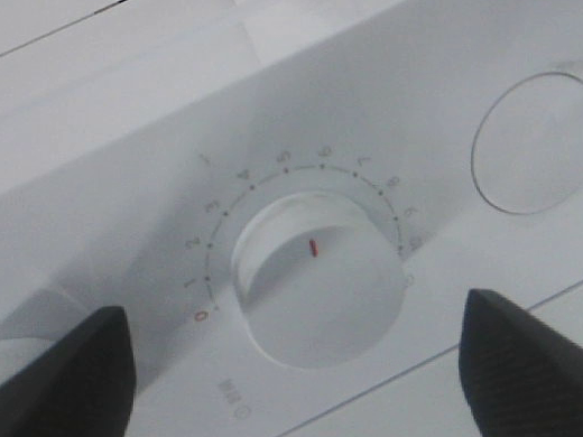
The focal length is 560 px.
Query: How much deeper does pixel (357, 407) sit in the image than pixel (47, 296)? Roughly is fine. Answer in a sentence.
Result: Pixel (357, 407) is farther by 32 millimeters.
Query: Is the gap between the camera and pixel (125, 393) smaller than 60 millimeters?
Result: no
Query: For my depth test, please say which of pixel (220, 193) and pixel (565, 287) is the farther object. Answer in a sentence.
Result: Pixel (565, 287) is further.
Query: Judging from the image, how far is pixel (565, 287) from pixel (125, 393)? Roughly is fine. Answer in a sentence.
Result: They're about 114 millimeters apart.
